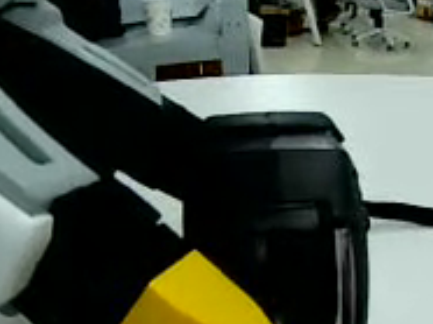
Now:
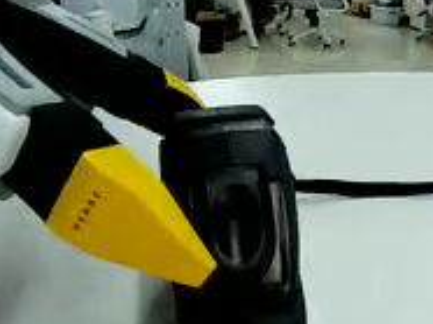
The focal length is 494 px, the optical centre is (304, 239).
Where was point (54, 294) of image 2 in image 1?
out of view
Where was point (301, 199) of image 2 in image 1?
[363, 223]
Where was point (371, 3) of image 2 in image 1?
out of view
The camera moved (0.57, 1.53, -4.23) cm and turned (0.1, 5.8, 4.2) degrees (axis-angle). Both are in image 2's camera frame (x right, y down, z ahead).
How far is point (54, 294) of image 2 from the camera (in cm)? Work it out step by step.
Same point in image 1: out of view, so can't triangulate
Estimated depth ≈ 21.3 cm
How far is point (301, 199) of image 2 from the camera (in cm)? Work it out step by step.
Same point in image 1: (363, 223)
Lens distortion: small
Corrected for the turn = (363, 223) rotated by (-0.1, -5.8, -4.2) degrees = (311, 222)
Parallax in y = 222 - 199 = 23 px
Pixels from centre = 222 - 239 = -17 px
Depth = (focal length * move down - pixels from centre * move ahead) / parallax = (494 * 1.53 - (-17) * (-4.23)) / 23 = (755.82 - 71.91) / 23 = 683.91 / 23 = 29.7 cm
